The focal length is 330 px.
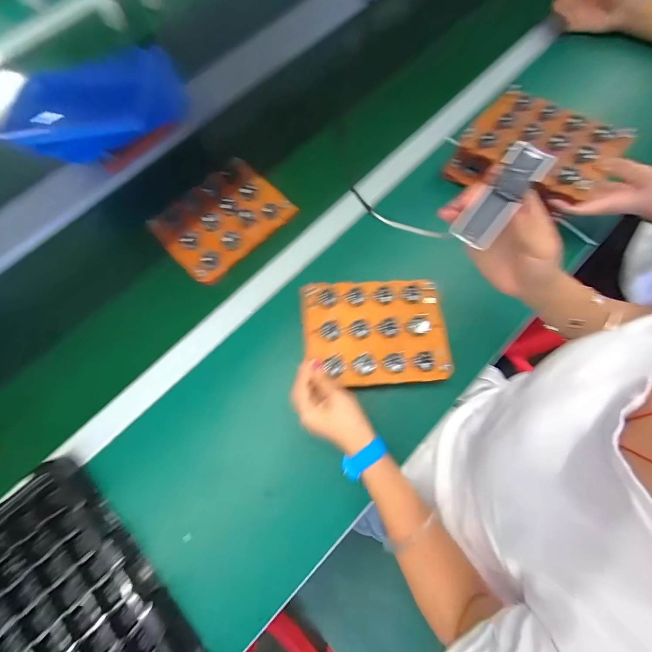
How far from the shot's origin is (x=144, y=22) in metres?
0.707

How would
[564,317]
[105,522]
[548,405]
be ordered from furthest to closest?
[105,522] > [564,317] > [548,405]

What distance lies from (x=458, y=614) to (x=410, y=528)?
73mm

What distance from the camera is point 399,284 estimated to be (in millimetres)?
481

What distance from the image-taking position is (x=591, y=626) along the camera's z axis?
0.148 m

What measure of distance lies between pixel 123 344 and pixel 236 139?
521 mm

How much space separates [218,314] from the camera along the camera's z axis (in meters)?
0.496

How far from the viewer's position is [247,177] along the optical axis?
1.819 feet

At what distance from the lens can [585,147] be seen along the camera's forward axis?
454 millimetres

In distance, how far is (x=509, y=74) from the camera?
2.245 feet

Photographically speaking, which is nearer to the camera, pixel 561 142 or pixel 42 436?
pixel 561 142

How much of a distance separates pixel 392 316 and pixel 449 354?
91 millimetres

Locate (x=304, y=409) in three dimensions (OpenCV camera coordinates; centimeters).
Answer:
(-2.5, 9.9, 39.0)

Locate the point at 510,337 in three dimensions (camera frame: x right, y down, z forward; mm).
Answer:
(266, 17, 475)

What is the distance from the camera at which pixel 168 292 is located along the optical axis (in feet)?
2.520

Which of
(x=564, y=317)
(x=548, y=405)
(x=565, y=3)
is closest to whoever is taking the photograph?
(x=548, y=405)

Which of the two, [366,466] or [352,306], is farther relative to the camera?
[352,306]

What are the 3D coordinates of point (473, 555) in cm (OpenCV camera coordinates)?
(15.1, 23.4, 33.6)

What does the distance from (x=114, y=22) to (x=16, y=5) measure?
0.684ft

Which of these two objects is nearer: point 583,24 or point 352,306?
point 352,306

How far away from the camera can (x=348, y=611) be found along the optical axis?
3.315ft

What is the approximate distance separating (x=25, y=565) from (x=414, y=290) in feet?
1.920

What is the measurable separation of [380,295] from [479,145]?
263 millimetres
